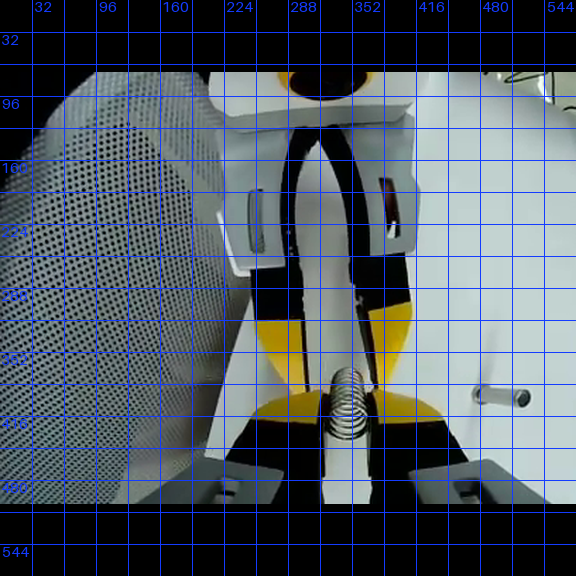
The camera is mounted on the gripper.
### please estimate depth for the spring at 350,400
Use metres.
0.111

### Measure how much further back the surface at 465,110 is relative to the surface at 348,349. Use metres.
0.050

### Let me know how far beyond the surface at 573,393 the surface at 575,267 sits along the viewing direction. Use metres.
0.029

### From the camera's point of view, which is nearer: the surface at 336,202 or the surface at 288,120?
surface at 288,120

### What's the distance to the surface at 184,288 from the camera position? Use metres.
0.213

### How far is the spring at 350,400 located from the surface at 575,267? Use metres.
0.269

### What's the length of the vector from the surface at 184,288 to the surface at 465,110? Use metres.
0.348

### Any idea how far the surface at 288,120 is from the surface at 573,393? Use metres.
0.301

